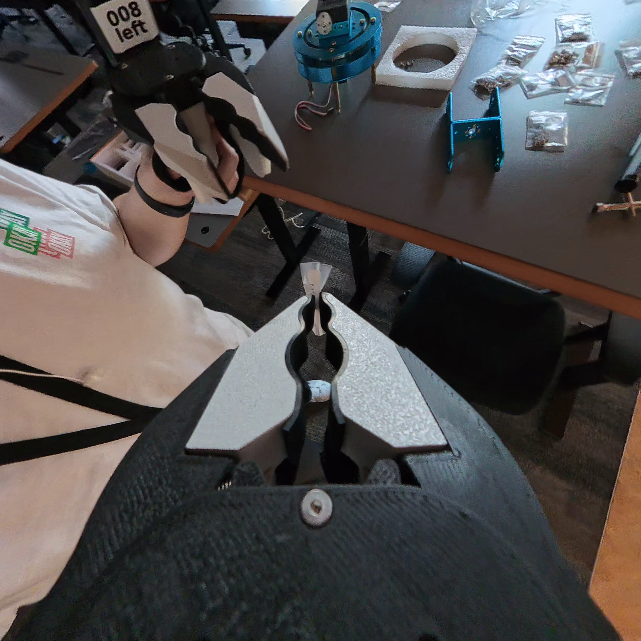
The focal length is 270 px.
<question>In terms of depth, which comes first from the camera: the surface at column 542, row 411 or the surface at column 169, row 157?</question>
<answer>the surface at column 169, row 157</answer>
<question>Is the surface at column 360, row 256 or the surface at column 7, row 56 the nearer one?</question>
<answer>the surface at column 360, row 256</answer>
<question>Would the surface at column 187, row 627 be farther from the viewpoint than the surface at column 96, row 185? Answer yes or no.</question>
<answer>no</answer>
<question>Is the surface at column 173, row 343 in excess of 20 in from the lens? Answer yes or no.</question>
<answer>no</answer>
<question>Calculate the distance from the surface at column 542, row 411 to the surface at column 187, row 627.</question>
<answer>around 63 in</answer>
